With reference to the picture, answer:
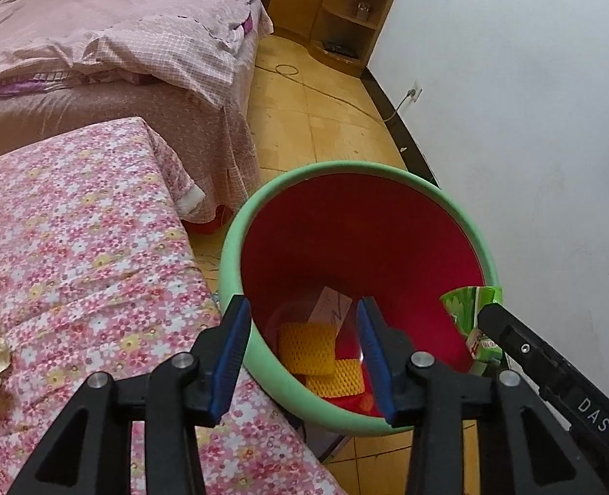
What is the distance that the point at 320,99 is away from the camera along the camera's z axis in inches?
64.57

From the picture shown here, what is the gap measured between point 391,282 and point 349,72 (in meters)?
2.165

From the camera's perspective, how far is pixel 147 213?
213mm

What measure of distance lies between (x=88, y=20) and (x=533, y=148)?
5.111 feet

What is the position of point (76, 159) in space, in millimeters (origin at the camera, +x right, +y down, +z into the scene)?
(-227, -82, 224)

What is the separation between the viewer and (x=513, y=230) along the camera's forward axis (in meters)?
0.794

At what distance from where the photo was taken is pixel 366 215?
32.7 centimetres

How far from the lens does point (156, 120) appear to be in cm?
53.7

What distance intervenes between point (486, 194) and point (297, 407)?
103.7 centimetres

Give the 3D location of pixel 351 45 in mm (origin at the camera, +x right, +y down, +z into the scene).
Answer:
(394, -1668, 2061)

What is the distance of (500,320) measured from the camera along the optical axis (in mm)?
142

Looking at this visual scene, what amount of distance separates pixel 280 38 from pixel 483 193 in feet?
7.681

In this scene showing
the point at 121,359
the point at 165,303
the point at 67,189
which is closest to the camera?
the point at 121,359

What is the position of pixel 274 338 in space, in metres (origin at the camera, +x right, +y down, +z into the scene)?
(-0.041, 0.125, 0.400)

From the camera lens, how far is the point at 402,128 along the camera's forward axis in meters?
1.472

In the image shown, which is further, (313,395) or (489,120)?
(489,120)

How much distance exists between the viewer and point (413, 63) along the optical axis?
4.456 ft

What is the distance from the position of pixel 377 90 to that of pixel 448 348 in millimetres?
1921

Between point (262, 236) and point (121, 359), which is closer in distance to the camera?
point (121, 359)

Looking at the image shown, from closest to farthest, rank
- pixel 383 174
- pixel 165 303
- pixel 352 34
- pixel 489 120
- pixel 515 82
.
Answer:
pixel 165 303, pixel 383 174, pixel 515 82, pixel 489 120, pixel 352 34

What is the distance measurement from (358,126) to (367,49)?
3.025 ft

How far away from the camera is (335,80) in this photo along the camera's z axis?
1.890m

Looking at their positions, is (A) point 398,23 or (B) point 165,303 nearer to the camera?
(B) point 165,303
